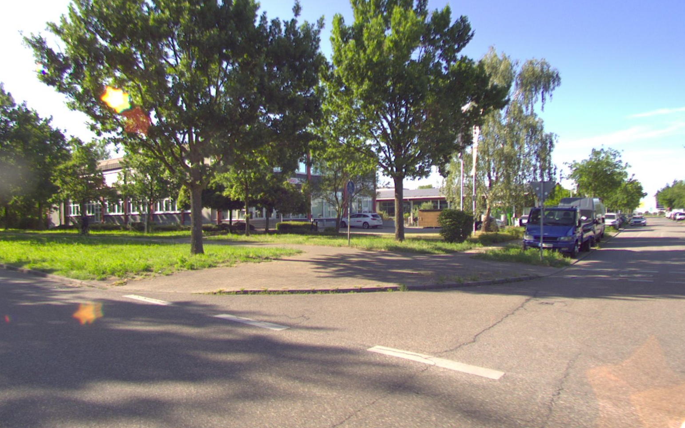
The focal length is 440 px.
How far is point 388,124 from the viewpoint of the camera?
1881 cm

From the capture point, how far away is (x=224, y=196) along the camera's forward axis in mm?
29413

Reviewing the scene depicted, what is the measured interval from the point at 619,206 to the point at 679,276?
68712mm

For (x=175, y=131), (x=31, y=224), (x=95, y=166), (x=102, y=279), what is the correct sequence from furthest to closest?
(x=31, y=224) → (x=95, y=166) → (x=175, y=131) → (x=102, y=279)

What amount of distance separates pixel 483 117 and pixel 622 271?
9.56m

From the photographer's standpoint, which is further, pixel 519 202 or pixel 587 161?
pixel 587 161

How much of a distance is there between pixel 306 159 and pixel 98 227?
41623mm

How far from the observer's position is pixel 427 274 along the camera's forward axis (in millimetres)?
11546

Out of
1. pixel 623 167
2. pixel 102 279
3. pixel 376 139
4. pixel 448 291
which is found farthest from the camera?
pixel 623 167

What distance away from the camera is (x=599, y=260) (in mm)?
17990

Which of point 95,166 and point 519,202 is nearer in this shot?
point 519,202

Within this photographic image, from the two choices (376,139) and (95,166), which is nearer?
(376,139)

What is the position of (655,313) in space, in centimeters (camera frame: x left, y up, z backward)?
(-496, -154, -740)

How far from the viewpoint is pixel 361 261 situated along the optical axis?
50.0ft

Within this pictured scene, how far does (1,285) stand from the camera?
10.7 metres

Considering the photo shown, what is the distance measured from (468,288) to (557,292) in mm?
1753

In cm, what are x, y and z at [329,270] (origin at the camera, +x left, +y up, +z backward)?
(39, -158, -1280)

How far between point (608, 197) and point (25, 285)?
4911cm

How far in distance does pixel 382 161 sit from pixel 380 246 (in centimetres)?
372

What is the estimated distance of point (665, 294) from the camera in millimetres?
9205

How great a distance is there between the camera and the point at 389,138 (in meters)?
20.7

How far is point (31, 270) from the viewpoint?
13219 mm

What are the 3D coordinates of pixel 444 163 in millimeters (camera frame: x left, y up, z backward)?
(-5127, 2512, -22901)
